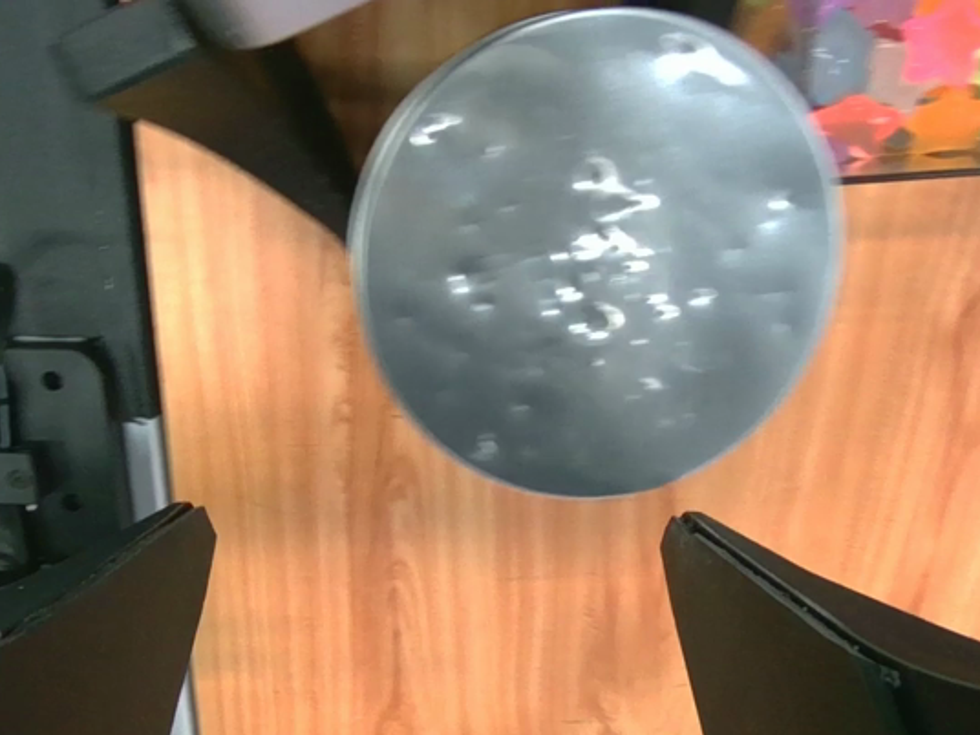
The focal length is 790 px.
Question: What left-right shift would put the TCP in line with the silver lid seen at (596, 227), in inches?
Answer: 1.1 inches right

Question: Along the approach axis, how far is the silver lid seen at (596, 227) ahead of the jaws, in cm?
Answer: Around 3.0 centimetres

